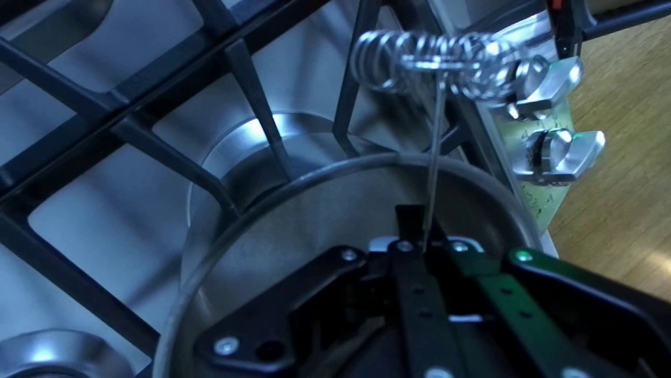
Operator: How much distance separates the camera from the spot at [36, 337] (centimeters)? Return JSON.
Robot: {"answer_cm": 27.0}
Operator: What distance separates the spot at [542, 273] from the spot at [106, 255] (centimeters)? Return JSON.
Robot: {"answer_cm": 29.1}
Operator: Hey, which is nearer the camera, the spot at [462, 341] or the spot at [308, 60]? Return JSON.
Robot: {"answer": "spot at [462, 341]"}
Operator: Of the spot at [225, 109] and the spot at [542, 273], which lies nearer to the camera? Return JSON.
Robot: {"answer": "spot at [542, 273]"}
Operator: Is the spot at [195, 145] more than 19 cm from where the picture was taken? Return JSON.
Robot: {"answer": true}
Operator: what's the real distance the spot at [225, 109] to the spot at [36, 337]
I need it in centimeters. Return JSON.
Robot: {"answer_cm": 20.7}
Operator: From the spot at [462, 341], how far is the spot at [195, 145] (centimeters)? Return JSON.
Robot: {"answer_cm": 24.3}
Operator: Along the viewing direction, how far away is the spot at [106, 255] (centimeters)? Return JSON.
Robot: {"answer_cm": 28.6}
